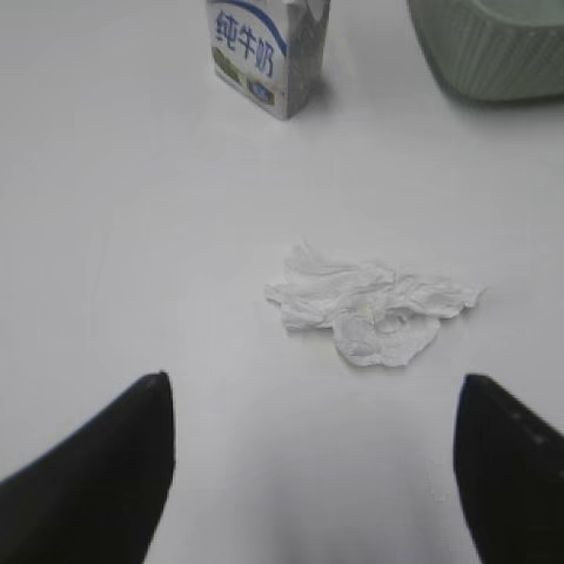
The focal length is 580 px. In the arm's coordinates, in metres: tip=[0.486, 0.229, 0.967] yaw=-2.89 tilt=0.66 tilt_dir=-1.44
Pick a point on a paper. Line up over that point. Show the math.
Paper: at (383, 314)
Going straight down, the gripper lands at: (274, 433)
Error right in the picture ≈ 0.060 m
Error up in the picture ≈ 0.065 m
Picture right, in the arm's axes = (cos(yaw), sin(yaw)) = (cos(-2.89), sin(-2.89)) = (-0.969, -0.249)
Picture up, in the arm's axes = (-sin(yaw), cos(yaw)) = (0.249, -0.969)
Move = error right × picture right + error up × picture up = 0.060 × (-0.969, -0.249) + 0.065 × (0.249, -0.969) = (-0.042, -0.078) m
New position = tip + move = (0.486, 0.229) + (-0.042, -0.078) = (0.444, 0.151) m
Distance to move = √((-0.042)² + (-0.078)²) = 0.089 m
Lined up to begin with (within 0.02 m)? 0.089 ≥ 0.02, so no
